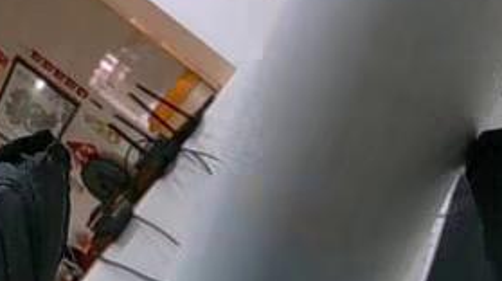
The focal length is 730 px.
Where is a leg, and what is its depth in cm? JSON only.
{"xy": [421, 51], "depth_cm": 8.7}
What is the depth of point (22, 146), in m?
0.097
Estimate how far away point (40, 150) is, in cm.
9.6
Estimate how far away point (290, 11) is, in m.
0.093
